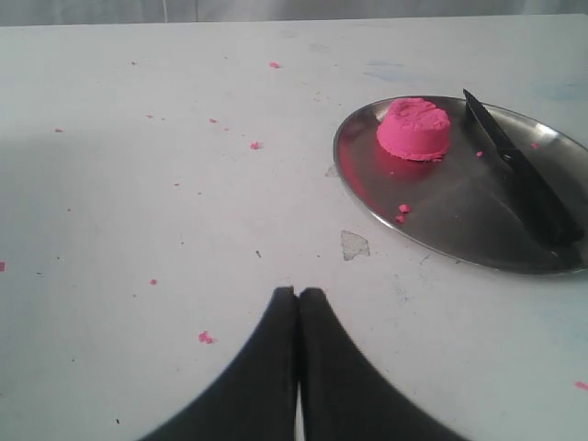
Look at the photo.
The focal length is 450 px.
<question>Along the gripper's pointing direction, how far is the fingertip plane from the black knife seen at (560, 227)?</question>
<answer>Approximately 21.6 centimeters</answer>
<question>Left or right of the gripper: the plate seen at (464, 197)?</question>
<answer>Right</answer>
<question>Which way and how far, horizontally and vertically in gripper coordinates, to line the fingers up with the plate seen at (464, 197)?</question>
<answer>14.6 centimeters to the right; 6.3 centimeters down</answer>
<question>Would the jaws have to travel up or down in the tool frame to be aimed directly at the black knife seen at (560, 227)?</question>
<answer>Down</answer>
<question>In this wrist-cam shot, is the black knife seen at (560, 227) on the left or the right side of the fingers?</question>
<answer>Right</answer>
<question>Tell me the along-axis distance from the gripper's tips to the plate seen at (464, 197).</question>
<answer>Approximately 26.6 centimeters</answer>
